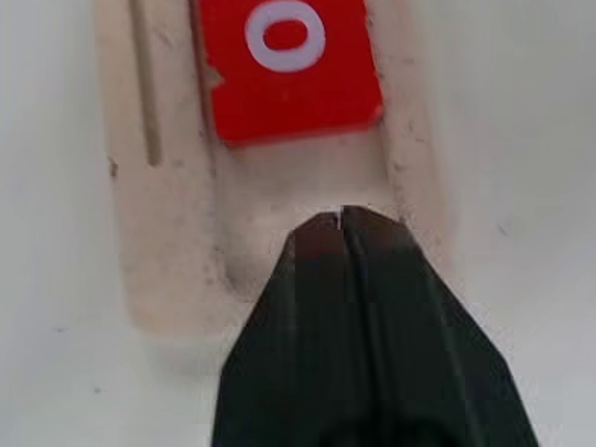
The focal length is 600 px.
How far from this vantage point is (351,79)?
11.5 cm

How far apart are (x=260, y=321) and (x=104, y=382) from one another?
6.2 centimetres

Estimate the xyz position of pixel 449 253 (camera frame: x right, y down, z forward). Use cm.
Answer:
(3.0, 0.6, 12.0)

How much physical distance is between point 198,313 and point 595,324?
3.17 inches

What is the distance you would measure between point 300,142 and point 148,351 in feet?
0.166

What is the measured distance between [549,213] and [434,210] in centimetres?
2.6

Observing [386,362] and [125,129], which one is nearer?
[386,362]

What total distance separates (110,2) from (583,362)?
12.1 centimetres

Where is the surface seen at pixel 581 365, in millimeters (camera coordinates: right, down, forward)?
(58, 29, 123)

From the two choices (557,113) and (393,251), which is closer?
(393,251)

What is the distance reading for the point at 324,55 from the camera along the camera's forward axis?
11.5 cm

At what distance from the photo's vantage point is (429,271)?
3.03 inches

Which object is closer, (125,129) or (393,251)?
(393,251)

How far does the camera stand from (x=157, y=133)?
118 mm

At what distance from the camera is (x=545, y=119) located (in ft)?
0.407

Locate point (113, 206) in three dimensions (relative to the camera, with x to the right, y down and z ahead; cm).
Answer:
(-3.7, -0.4, 12.0)

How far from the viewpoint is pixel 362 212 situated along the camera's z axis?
9.3cm

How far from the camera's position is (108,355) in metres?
0.120

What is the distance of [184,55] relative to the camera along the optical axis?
11.9 cm

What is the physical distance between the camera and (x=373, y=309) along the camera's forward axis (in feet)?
0.225

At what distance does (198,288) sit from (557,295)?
7.2 centimetres
